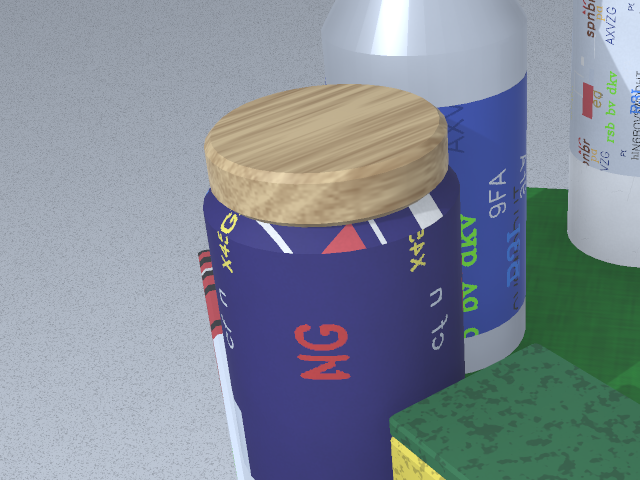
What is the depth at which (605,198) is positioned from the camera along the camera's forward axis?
0.41 metres

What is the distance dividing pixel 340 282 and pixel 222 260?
0.116 ft

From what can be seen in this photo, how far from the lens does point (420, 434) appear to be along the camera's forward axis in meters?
0.27

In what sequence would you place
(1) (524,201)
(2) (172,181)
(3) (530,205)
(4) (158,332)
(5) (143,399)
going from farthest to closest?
(2) (172,181)
(4) (158,332)
(5) (143,399)
(3) (530,205)
(1) (524,201)

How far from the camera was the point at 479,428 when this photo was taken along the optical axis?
0.900 ft

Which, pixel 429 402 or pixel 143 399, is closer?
pixel 429 402

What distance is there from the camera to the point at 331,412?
0.929 ft

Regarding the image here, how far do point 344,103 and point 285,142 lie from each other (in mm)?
29

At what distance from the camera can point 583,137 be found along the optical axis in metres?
0.41

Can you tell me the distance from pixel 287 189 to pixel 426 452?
78 millimetres

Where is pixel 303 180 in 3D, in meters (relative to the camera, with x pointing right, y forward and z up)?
(-0.004, 0.254, 0.015)

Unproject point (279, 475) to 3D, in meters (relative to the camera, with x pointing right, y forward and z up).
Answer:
(-0.012, 0.303, -0.069)

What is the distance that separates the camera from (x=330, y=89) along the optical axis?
30.5 cm

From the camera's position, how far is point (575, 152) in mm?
418

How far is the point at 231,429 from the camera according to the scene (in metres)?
0.35

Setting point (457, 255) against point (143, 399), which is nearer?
point (457, 255)

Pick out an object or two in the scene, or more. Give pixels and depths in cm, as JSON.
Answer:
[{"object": "jar", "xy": [333, 273], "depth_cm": 26.2}]

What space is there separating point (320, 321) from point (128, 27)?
2949mm
